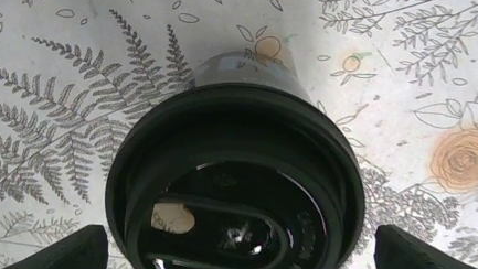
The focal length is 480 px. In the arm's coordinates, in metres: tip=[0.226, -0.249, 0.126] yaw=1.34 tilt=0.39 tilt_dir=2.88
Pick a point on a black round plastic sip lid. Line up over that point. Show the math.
Black round plastic sip lid: at (236, 197)
Where the gripper would land: (243, 225)
Gap right in the picture ≈ -0.002 m
Gap up in the picture ≈ 0.012 m
Picture right, in the arm's axes = (cos(yaw), sin(yaw)) = (cos(1.34), sin(1.34)) = (0.229, 0.973)
Picture up, in the arm's axes = (-sin(yaw), cos(yaw)) = (-0.973, 0.229)
Move = gap right × picture right + gap up × picture up = -0.002 × (0.229, 0.973) + 0.012 × (-0.973, 0.229) = (-0.012, 0.001) m
New position = tip + move = (0.226, -0.249) + (-0.012, 0.001) = (0.214, -0.248) m
Distance to move = √((-0.012)² + 0.001²) = 0.012 m
Lined up before the move (within 0.02 m)? 0.012 < 0.02, so yes
